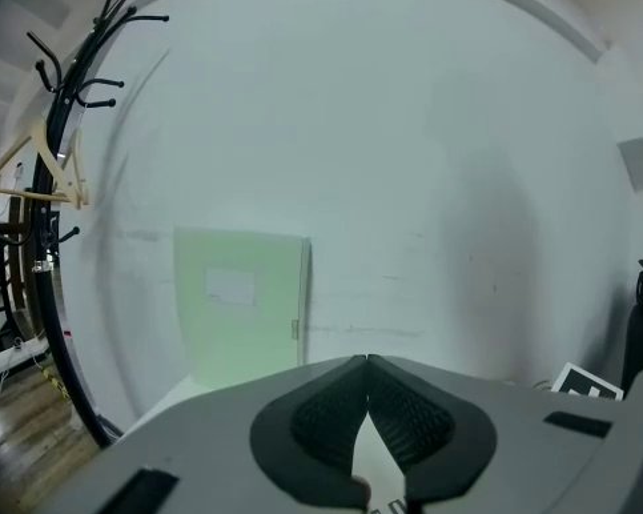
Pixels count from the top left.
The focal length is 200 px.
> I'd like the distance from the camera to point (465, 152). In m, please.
The camera is 0.324 m from point (465, 152).
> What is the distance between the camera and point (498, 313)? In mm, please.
It's about 339 mm away.
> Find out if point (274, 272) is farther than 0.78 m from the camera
No.
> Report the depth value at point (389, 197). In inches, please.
14.0 in from the camera.
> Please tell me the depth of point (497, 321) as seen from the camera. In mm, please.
Close to 341 mm.
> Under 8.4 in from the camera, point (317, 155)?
No.
